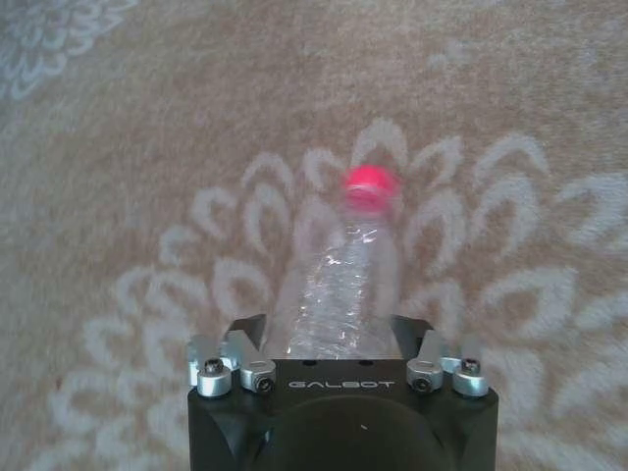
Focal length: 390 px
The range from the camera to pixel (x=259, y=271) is 0.279 metres.
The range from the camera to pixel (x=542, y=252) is 0.229 metres.
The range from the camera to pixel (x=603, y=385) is 0.195 metres.
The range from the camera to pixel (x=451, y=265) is 0.243 metres.
